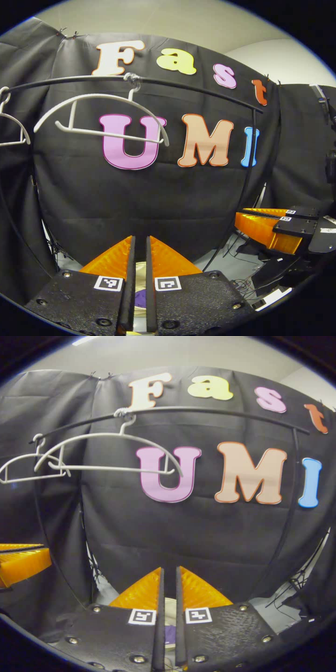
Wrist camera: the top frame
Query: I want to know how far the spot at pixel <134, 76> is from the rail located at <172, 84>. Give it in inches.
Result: About 4.0 in apart.
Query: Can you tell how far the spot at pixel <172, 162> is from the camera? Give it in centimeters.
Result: Its depth is about 73.2 cm.
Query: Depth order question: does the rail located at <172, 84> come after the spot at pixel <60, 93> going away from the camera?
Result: no
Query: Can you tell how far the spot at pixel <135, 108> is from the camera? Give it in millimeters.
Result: 639 mm from the camera.
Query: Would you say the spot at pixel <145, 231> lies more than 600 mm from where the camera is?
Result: yes
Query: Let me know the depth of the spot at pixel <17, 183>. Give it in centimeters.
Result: That's 37.1 cm.
